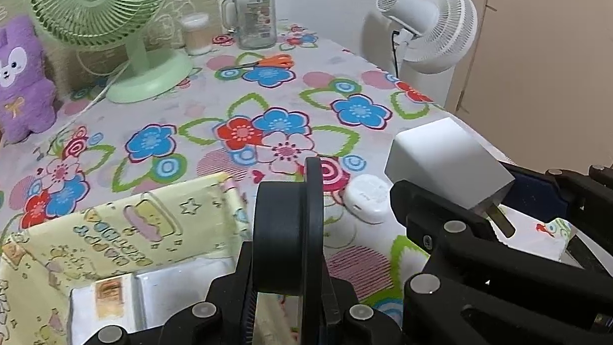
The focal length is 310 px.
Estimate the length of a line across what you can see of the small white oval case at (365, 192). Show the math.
Real size ≈ 5.0 cm
Opposite edges: (364, 174), (369, 224)
Size in pixels = √((369 - 364)² + (224 - 174)²) = 50 px
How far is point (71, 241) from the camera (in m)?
0.190
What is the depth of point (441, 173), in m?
0.107
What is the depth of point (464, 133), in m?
0.120
